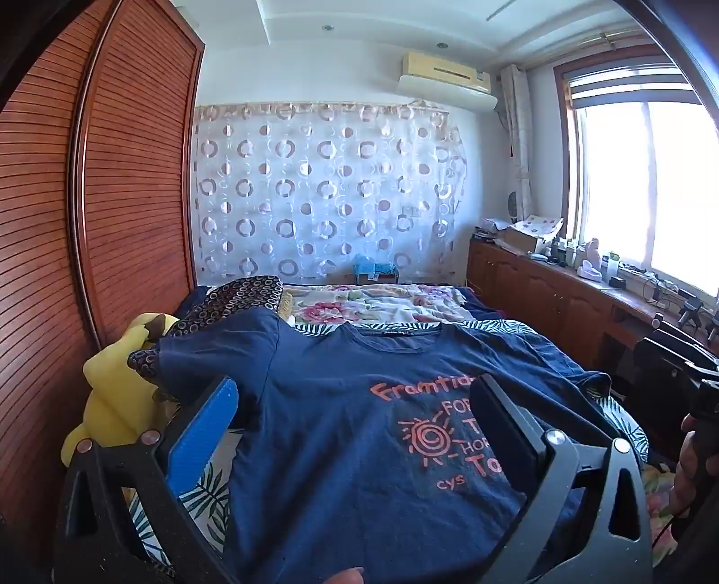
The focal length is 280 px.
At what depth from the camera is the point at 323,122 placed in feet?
5.769

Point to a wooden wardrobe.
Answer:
(113, 202)

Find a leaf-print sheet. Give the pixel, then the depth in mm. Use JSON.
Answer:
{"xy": [202, 494], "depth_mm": 184}

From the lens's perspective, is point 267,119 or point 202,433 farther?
point 267,119

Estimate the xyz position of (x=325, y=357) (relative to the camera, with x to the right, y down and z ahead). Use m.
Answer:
(-0.040, 0.082, 0.408)

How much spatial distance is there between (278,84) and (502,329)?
2238 mm

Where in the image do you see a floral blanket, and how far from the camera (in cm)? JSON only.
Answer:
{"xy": [369, 306], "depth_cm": 130.9}

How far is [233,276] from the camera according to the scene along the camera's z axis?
2080mm

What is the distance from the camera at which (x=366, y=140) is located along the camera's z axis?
6.072 ft

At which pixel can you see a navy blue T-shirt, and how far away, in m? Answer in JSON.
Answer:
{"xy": [342, 404], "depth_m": 0.315}

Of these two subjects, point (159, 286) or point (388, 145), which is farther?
point (388, 145)

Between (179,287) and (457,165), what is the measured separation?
215.2cm

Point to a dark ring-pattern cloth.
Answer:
(234, 297)

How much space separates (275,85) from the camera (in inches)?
63.08

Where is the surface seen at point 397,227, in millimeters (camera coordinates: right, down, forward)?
(356, -596, 2121)

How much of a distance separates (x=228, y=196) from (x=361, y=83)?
1.376m

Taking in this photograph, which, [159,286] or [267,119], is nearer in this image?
[159,286]

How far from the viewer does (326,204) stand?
1.998 m

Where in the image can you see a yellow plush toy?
(117, 395)

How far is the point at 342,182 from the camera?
1.952 metres

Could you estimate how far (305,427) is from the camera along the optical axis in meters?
0.272

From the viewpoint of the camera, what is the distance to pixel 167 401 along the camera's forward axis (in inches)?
11.59

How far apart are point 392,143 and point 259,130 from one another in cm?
102.0
